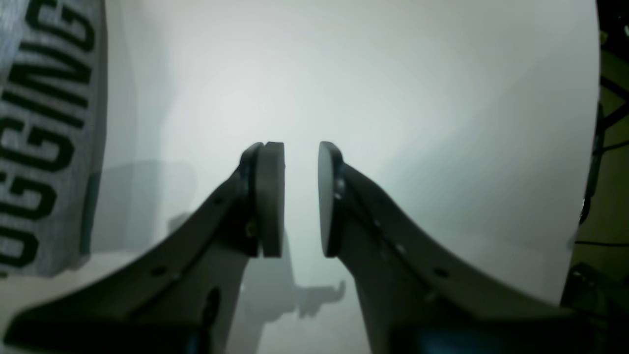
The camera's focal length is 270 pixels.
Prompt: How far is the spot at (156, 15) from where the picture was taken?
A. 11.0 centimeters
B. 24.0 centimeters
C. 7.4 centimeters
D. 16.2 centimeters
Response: D.

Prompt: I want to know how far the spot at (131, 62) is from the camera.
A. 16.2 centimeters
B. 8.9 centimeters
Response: A.

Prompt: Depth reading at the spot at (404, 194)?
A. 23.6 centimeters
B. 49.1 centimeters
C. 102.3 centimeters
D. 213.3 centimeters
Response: A.

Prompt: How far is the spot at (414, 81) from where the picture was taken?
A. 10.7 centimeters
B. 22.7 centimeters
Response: B.

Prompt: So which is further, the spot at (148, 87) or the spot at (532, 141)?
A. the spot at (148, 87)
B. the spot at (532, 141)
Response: B.

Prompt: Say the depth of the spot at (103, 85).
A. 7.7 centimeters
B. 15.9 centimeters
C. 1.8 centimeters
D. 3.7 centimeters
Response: B.

